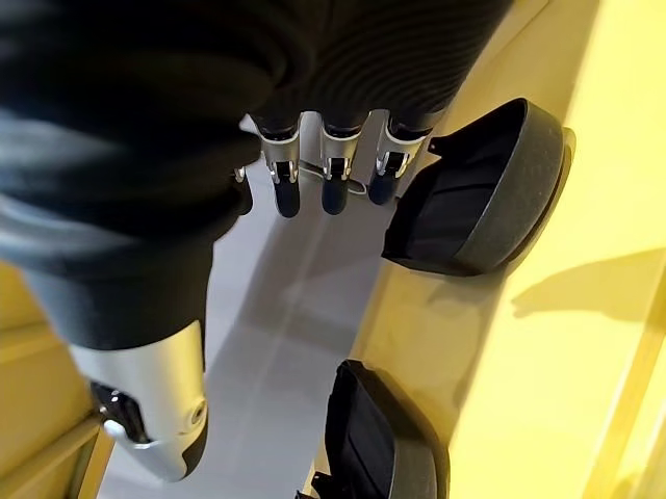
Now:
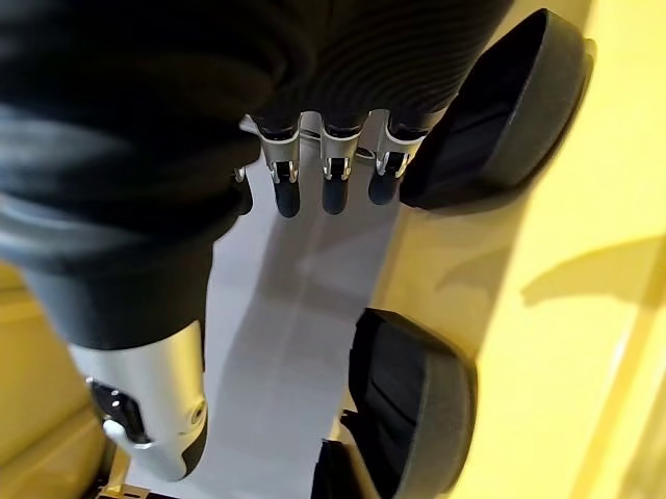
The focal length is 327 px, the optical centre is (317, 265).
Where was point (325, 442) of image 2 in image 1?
[299, 493]
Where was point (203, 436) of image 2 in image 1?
on the gripper
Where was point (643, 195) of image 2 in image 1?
[613, 318]
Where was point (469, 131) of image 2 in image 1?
[453, 193]
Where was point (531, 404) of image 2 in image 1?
out of view
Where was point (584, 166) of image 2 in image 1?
[557, 266]
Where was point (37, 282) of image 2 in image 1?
on the gripper
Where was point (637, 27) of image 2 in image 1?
[619, 130]
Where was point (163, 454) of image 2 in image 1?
on the gripper
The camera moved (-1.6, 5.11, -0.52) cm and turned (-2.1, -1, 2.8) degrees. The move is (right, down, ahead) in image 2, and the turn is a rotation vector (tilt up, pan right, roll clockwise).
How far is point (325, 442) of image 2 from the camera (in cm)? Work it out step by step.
In image 1: (299, 493)
Lens distortion: small
Corrected for the turn = (299, 493) rotated by (2.1, 1, -2.8) degrees = (316, 476)
Disparity in y = 476 - 442 = 34 px
Pixels from centre = 476 - 265 = 211 px
Depth = (focal length * move down - pixels from centre * move ahead) / disparity = (327 * 5.11 - 211 * (-0.52)) / 34 = (1670.97 - (-109.72)) / 34 = 1780.69 / 34 = 52.4 cm
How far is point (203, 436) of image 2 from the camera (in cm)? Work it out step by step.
In image 1: it moves with the camera, so can't triangulate
Estimated depth: about 8.4 cm
